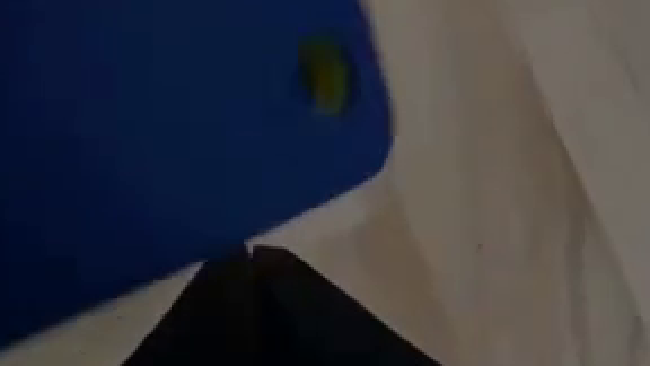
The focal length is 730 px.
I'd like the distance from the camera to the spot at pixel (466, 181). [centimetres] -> The spot at pixel (466, 181) sits about 16.6 centimetres away.
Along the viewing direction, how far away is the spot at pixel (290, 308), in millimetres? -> The depth is 83 millimetres.
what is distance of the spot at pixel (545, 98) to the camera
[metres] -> Estimated at 0.176 metres.
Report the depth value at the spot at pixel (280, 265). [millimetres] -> 96 millimetres.
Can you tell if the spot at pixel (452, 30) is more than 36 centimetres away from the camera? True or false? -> False
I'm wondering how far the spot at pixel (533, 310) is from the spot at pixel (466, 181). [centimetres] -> About 3.3 centimetres.
